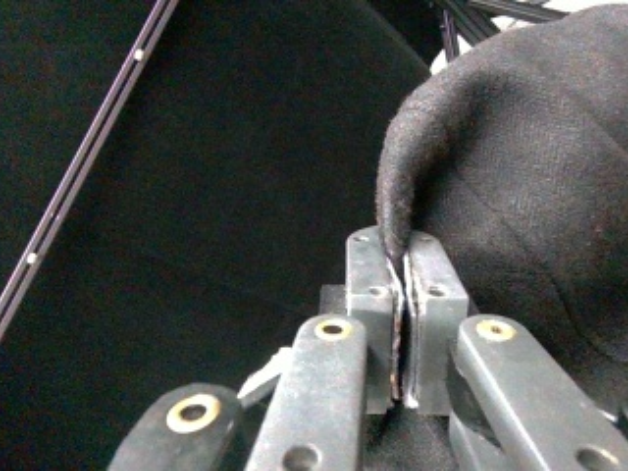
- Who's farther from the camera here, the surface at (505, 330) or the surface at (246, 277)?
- The surface at (246, 277)
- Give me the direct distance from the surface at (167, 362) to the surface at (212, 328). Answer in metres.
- About 0.15 m
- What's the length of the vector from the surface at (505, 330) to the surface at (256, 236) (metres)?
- About 1.24 m
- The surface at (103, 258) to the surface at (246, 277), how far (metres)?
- About 0.38 m
